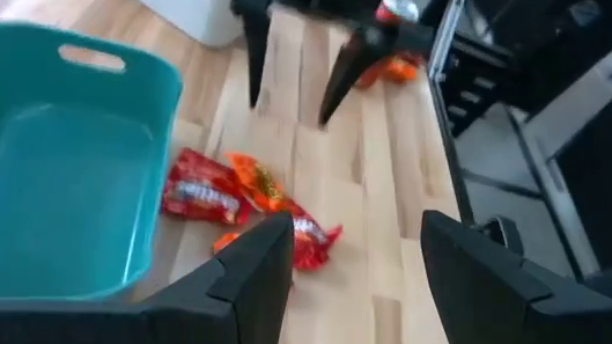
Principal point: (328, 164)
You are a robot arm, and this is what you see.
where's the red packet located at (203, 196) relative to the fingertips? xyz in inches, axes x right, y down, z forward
-4.7, 0.4, 8.7

